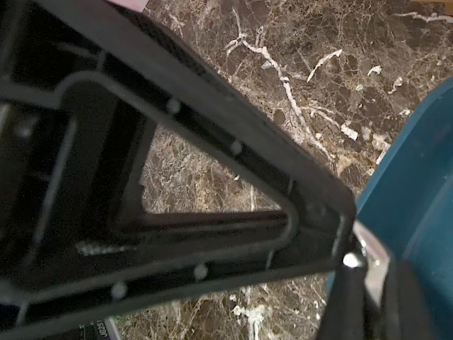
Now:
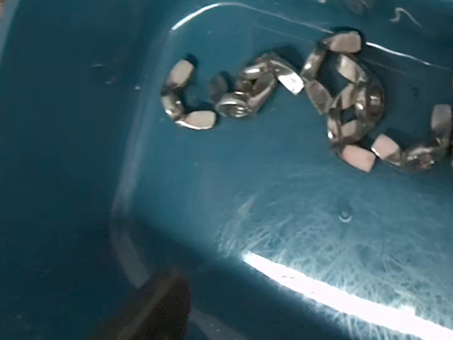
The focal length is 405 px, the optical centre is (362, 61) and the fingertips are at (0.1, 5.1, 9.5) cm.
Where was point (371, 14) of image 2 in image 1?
out of view
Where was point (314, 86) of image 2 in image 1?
out of view
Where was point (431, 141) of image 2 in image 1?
out of view
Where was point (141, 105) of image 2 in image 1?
[443, 184]
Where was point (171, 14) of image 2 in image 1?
out of view
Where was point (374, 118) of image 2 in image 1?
out of view
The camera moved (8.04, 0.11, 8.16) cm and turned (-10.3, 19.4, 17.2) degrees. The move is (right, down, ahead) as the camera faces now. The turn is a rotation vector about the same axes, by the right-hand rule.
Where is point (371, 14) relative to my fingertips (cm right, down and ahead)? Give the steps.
Same point in image 1: out of view, so can't triangulate
Estimated depth: about 14.8 cm
Right of the camera = (x - centre x) * depth / focal length = (371 - 362) * 14.8 / 405 = 0.3 cm
Down from the camera = (y - centre y) * depth / focal length = (14 - 61) * 14.8 / 405 = -1.7 cm
Offset = (right, down, depth) - fingertips = (0.3, -1.7, 14.8) - (0.1, 5.1, 9.5) = (0.2, -6.8, 5.3) cm
Would closing now pinch that exact spot? no
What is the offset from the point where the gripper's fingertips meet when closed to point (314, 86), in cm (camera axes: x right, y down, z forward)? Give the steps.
Same point in image 1: out of view, so can't triangulate
Estimated depth: about 16.8 cm
Right of the camera = (x - centre x) * depth / focal length = (314 - 362) * 16.8 / 405 = -2.0 cm
Down from the camera = (y - centre y) * depth / focal length = (86 - 61) * 16.8 / 405 = 1.0 cm
Offset = (right, down, depth) - fingertips = (-2.0, 1.0, 16.8) - (0.1, 5.1, 9.5) = (-2.1, -4.1, 7.3) cm
Would closing now pinch that exact spot? no
